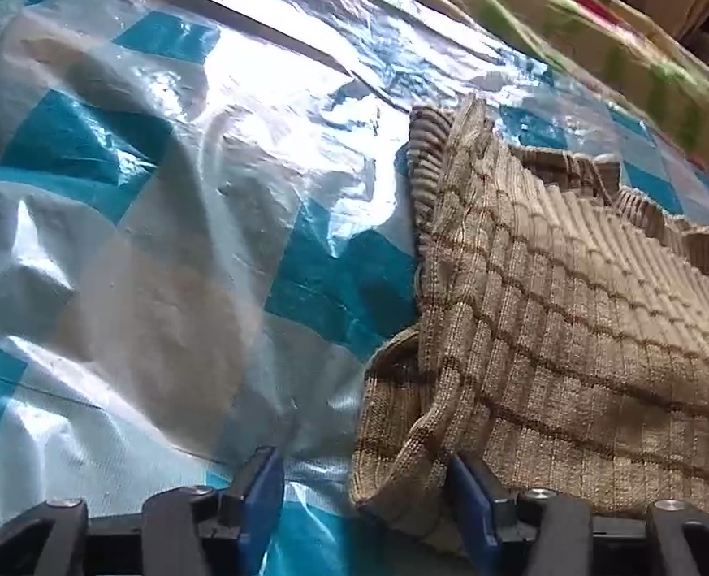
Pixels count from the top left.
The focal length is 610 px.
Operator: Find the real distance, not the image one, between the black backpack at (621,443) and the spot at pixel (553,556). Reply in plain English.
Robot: There isn't a black backpack in this view.
Operator: Can you see a shiny blue-and-white checked plastic sheet? (Y/N)
Robot: Y
Operator: Is a beige striped knit garment visible? (Y/N)
Robot: Y
